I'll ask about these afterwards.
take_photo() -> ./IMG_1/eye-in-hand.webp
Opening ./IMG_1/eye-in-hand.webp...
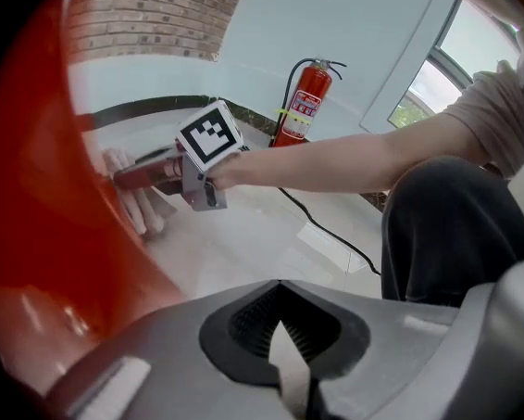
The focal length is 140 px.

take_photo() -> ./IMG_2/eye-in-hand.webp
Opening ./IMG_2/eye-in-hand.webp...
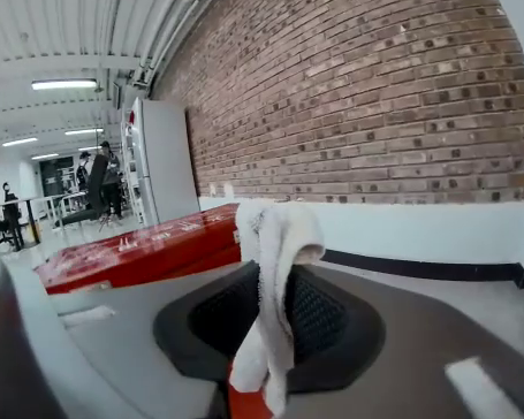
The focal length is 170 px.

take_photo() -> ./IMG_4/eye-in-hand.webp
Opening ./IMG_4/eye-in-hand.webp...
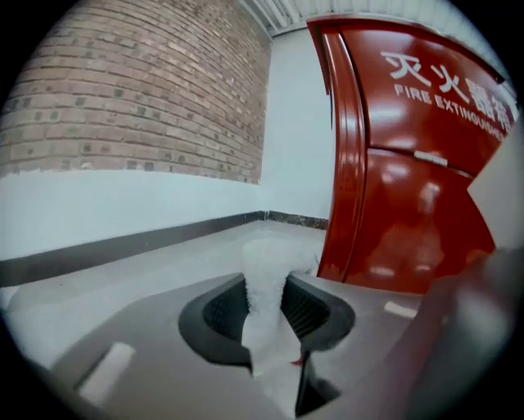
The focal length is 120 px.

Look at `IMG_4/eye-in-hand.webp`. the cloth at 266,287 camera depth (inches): 3
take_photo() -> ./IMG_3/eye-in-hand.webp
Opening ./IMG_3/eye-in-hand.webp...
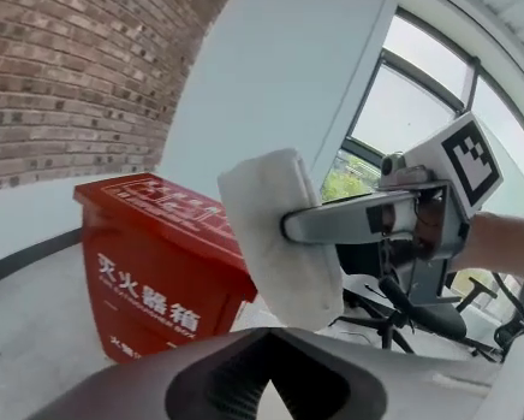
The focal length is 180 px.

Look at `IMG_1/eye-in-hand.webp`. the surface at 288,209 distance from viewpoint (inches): 17
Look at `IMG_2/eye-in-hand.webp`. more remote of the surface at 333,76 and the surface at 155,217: surface at 155,217
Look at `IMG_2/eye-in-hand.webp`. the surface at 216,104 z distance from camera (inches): 56
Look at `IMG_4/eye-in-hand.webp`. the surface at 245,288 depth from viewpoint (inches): 4
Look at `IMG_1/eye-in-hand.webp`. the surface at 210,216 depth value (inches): 13
